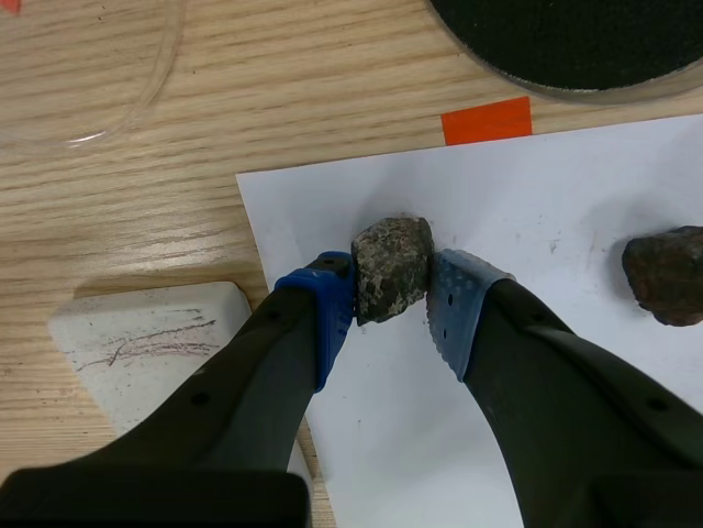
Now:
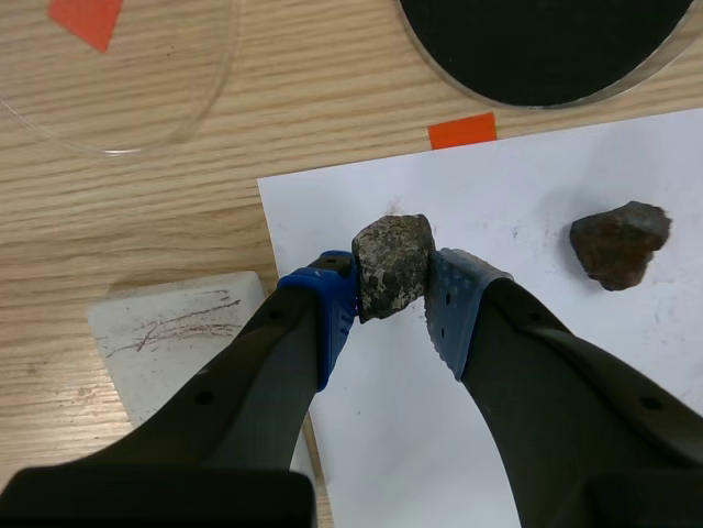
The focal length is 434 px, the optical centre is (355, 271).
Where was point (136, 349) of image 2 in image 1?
[108, 363]
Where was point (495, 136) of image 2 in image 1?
[530, 130]
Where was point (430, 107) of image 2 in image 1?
[445, 88]
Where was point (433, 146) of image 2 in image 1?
[447, 141]
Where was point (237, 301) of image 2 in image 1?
[212, 322]
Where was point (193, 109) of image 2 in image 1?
[142, 90]
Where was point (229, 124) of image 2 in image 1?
[187, 110]
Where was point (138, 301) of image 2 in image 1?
[102, 318]
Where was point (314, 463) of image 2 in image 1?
[310, 464]
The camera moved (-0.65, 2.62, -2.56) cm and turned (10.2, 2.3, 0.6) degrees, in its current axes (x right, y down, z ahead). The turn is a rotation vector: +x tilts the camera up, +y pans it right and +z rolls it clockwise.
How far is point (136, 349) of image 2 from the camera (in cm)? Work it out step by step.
In image 1: (108, 363)
Lens distortion: small
Without the rotation = (108, 363) rotated by (-10.2, -2.3, -0.6) degrees = (71, 454)
Parallax in y = 454 − 349 = 105 px
Pixels from centre = 454 − 271 = 183 px
Depth = (focal length × move down − pixels from centre × move ahead) ÷ parallax = (434 × 2.62 − 183 × (-2.56)) ÷ 105 = (1137.08 − (-468.48)) ÷ 105 = 1605.56 ÷ 105 = 15.3 cm
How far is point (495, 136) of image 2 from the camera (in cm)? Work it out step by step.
In image 1: (530, 130)
Lens distortion: small
Without the rotation = (530, 130) rotated by (-10.2, -2.3, -0.6) degrees = (503, 211)
Parallax in y = 211 − 136 = 75 px
Pixels from centre = 211 − 271 = -60 px
Depth = (focal length × move down − pixels from centre × move ahead) ÷ parallax = (434 × 2.62 − (-60) × (-2.56)) ÷ 75 = (1137.08 − 153.6) ÷ 75 = 983.48 ÷ 75 = 13.1 cm
